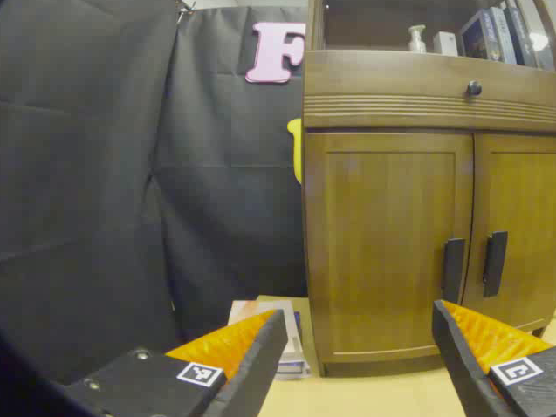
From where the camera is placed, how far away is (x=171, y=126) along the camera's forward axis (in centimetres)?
87.7

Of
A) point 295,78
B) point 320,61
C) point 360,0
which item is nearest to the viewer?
point 320,61

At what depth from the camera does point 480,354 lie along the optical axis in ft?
0.265

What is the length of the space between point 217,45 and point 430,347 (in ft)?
3.924

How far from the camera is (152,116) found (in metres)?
0.846

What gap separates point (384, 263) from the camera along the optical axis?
440mm

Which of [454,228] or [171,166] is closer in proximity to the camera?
[454,228]

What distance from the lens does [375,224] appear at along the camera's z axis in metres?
0.428

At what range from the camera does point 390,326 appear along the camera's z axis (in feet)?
1.528

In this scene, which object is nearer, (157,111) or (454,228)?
(454,228)

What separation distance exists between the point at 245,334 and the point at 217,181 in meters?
0.800

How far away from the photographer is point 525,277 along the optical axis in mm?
382

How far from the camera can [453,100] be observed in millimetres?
352

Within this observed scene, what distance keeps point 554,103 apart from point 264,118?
2.705 feet

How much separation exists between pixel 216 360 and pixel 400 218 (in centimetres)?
38.7

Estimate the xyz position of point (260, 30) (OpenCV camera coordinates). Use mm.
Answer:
(-116, -725, 840)

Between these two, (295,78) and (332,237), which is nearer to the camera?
(332,237)

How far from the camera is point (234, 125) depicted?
34.64 inches

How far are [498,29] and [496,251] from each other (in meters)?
0.633

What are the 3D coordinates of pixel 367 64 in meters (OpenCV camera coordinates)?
(0.133, -0.266, 0.378)

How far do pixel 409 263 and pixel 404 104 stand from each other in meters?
0.305

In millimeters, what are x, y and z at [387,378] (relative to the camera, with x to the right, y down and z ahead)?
(210, 470, 511)

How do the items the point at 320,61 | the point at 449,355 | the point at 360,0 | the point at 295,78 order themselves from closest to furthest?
1. the point at 449,355
2. the point at 320,61
3. the point at 360,0
4. the point at 295,78
